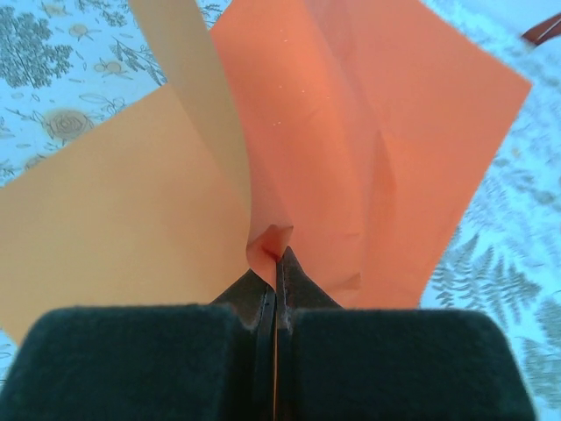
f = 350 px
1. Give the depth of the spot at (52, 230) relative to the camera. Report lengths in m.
It's 0.235 m away.
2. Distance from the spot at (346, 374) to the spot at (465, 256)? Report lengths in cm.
~33.8 cm
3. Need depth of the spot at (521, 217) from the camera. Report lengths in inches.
It's 14.3 in away.
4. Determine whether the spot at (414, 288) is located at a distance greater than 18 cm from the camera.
Yes.
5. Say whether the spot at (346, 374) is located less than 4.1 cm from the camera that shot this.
Yes.
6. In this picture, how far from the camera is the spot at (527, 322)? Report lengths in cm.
Roughly 31.6 cm from the viewpoint.
